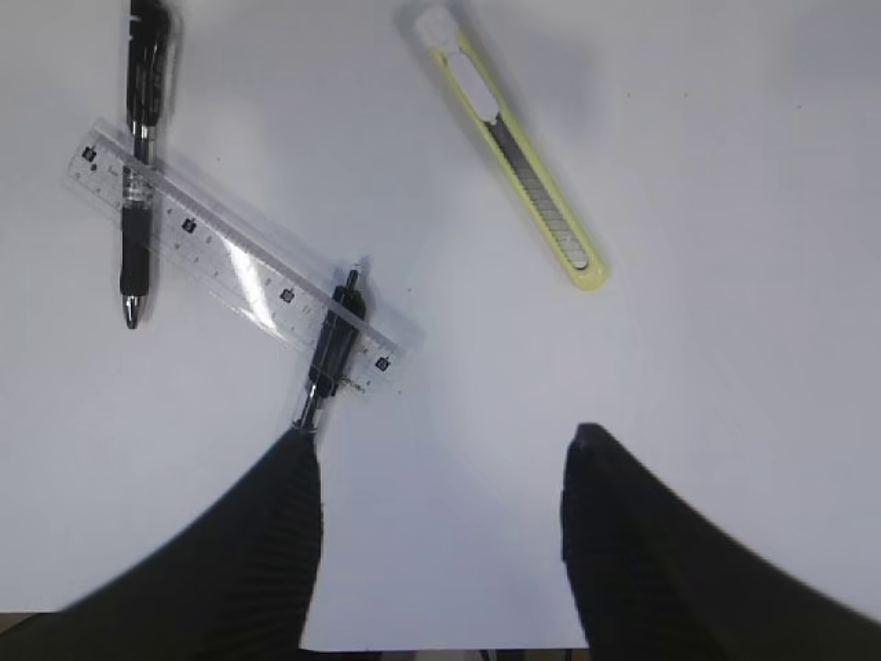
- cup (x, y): Not in view.
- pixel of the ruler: (233, 270)
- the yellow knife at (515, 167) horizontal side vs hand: Right.
